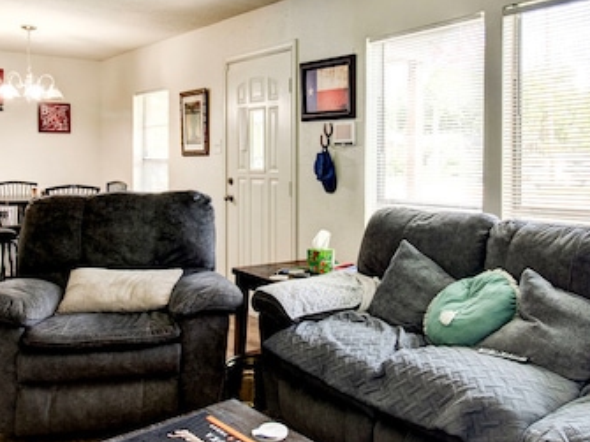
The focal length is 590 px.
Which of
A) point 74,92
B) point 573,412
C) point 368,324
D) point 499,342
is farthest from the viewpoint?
point 74,92

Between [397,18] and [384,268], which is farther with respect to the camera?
[397,18]

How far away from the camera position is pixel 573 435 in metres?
1.50

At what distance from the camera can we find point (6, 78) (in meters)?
6.40

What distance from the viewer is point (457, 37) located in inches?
122

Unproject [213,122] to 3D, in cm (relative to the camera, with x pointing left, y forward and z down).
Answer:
(69, 511, -87)

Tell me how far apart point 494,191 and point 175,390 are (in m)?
1.79

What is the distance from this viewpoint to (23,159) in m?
6.63

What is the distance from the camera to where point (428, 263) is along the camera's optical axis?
2599 millimetres

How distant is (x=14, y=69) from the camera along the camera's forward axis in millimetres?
6482

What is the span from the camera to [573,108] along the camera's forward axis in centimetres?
260

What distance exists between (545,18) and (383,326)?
1.64 m

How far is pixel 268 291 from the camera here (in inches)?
101

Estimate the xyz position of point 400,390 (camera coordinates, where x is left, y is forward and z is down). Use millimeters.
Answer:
(-354, 1960, 554)

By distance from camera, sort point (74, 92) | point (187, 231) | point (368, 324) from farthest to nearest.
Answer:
point (74, 92) → point (187, 231) → point (368, 324)

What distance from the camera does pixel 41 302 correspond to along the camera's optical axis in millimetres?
2690

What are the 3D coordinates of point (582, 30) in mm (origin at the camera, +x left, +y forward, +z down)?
(-1312, 2541, -868)

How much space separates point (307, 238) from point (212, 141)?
152cm

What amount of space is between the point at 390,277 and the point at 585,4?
1.52m

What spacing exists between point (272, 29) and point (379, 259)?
2.29 meters

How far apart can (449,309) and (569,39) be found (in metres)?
1.39

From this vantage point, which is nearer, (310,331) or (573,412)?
(573,412)

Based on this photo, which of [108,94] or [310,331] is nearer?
[310,331]
